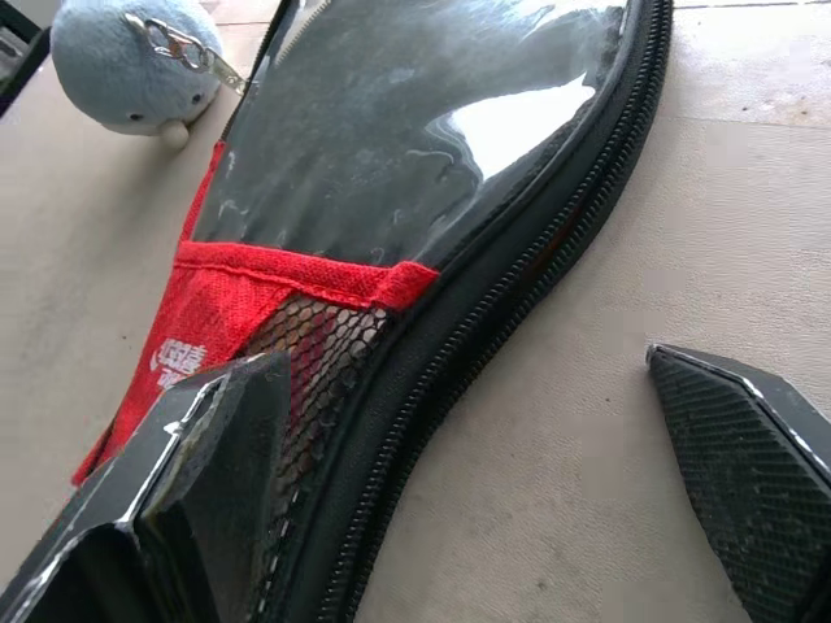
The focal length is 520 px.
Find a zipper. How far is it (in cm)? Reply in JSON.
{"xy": [520, 278], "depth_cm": 10.4}
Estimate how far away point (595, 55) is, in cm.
11.3
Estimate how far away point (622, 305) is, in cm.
10.7
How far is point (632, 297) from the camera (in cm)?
10.7
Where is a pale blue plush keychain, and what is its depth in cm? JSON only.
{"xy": [131, 66], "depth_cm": 22.1}
